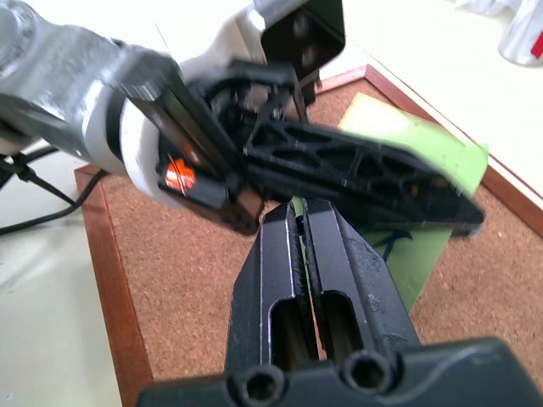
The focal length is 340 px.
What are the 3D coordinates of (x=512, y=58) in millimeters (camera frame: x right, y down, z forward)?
(271, -162, 365)

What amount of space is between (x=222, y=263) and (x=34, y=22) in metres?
0.16

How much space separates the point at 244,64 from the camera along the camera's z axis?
0.11 m

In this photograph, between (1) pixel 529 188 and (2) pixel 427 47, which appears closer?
(1) pixel 529 188

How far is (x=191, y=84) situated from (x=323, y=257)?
0.08 m

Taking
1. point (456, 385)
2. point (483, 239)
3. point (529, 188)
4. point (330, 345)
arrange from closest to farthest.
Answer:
point (456, 385) < point (330, 345) < point (483, 239) < point (529, 188)

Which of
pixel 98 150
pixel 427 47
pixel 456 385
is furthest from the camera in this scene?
pixel 427 47

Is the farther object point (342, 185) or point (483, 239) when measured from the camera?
point (483, 239)

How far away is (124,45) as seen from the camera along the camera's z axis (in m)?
0.13

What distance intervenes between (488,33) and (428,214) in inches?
16.86

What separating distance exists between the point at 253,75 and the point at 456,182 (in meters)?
0.07

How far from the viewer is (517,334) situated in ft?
0.65

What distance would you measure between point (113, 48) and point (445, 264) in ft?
0.74

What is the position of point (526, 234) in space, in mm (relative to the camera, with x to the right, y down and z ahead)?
(185, 22, 236)

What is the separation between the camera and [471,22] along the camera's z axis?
0.42 m

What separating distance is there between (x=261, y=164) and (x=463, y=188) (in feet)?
0.21

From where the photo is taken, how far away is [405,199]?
0.336 feet

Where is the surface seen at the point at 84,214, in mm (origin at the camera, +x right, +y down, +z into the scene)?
(-137, 8, 246)

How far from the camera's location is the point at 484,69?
366mm

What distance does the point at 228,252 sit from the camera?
0.23 m

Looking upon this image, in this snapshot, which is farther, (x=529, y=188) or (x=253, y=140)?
(x=529, y=188)

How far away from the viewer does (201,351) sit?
0.631 feet

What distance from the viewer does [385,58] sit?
0.38m
